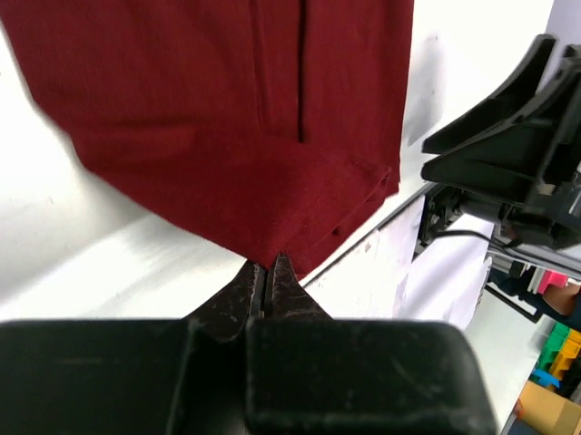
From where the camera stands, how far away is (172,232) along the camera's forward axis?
18.9cm

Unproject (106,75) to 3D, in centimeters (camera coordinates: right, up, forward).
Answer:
(-6.7, 5.5, 13.4)

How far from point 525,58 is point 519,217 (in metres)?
0.198

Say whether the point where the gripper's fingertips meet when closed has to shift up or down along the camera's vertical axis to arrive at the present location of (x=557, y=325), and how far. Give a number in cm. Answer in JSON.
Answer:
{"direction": "down", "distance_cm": 68.8}

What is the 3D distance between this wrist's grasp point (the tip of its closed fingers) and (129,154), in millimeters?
75

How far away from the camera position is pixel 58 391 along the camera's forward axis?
0.100ft

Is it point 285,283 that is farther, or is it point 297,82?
point 297,82

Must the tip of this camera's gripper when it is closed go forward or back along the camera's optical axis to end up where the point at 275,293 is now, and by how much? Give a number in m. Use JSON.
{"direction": "back", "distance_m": 0.053}

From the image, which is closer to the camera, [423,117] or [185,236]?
[185,236]

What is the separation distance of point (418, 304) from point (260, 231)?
1.627ft

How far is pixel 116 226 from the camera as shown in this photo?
166 millimetres

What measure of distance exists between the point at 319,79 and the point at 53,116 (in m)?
0.147

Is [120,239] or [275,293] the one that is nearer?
[275,293]

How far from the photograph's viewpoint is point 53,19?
0.390 feet

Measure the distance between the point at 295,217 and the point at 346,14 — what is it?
0.145 metres

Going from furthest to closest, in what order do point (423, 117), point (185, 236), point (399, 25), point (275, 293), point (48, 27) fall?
point (423, 117) > point (399, 25) > point (185, 236) > point (48, 27) > point (275, 293)

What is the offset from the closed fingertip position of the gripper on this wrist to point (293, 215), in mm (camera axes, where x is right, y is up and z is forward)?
(10, 19, 4)

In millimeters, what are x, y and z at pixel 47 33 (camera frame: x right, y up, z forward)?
(-80, 63, 119)

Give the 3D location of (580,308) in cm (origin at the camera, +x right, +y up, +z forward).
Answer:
(112.4, -33.2, 133.5)

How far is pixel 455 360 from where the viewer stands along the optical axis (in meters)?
0.032

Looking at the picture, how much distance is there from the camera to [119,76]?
13.8cm

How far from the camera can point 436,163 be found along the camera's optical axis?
284 mm

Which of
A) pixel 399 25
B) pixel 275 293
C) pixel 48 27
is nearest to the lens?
pixel 275 293

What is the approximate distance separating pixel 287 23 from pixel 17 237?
164mm

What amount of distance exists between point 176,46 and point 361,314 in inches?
13.59

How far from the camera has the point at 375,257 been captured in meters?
0.375

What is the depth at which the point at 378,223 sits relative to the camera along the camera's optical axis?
0.357 meters
